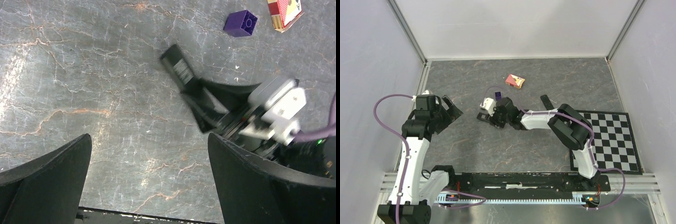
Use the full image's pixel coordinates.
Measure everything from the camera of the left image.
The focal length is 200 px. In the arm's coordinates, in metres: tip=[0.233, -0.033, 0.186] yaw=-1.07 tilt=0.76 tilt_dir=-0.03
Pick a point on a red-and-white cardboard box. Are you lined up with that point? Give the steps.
Red-and-white cardboard box: at (283, 12)
Going straight down, the gripper lands at: (99, 100)
Error right in the image ≈ 0.371 m
Error up in the image ≈ 0.150 m
Image right, in the arm's axes = (cos(yaw), sin(yaw)) = (cos(-1.07), sin(-1.07)) = (0.480, -0.877)
Image up, in the arm's axes = (-sin(yaw), cos(yaw)) = (0.877, 0.480)
Move = error right × image right + error up × image up = 0.371 × (0.480, -0.877) + 0.150 × (0.877, 0.480) = (0.310, -0.253) m
Goal = tip + move = (0.233, -0.033) + (0.310, -0.253) = (0.543, -0.286) m
Length of the move = √(0.310² + (-0.253)²) = 0.400 m
Lined up (within 0.02 m)? 0.400 ≥ 0.02, so no
